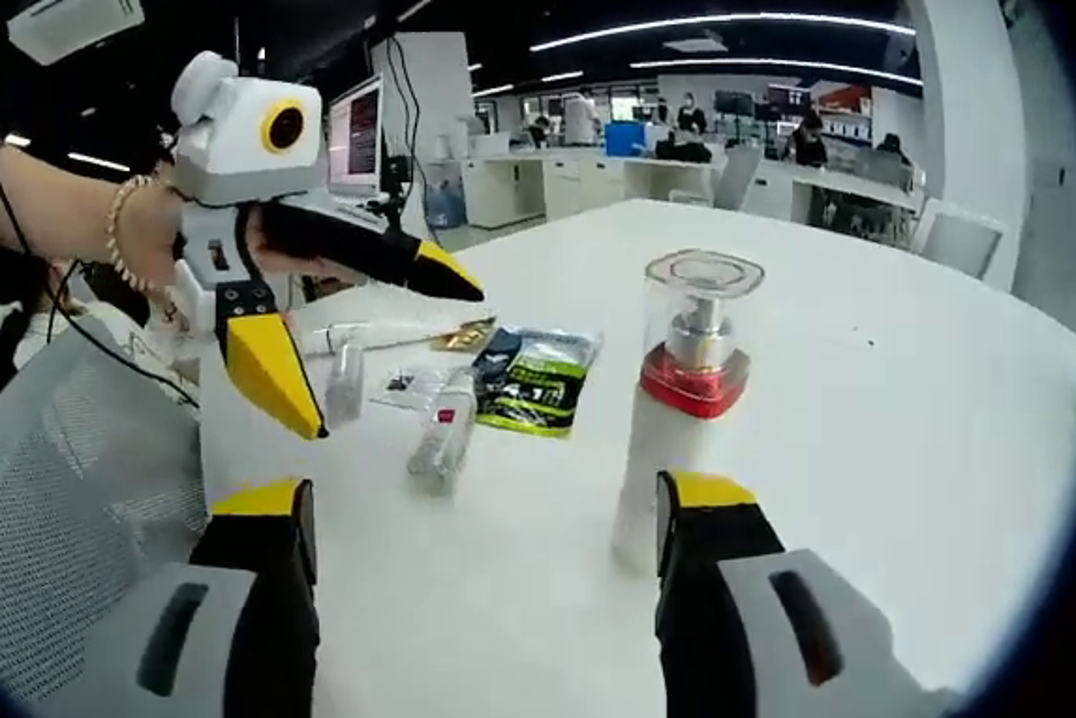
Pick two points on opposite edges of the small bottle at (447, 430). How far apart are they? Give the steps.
Real size ≈ 3.4 cm
Endpoints: (425, 421), (468, 439)
Size in pixels = √((468 − 425)² + (439 − 421)²) = 47 px
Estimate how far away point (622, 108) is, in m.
5.20
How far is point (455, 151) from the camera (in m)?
4.14
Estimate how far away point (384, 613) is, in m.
0.17
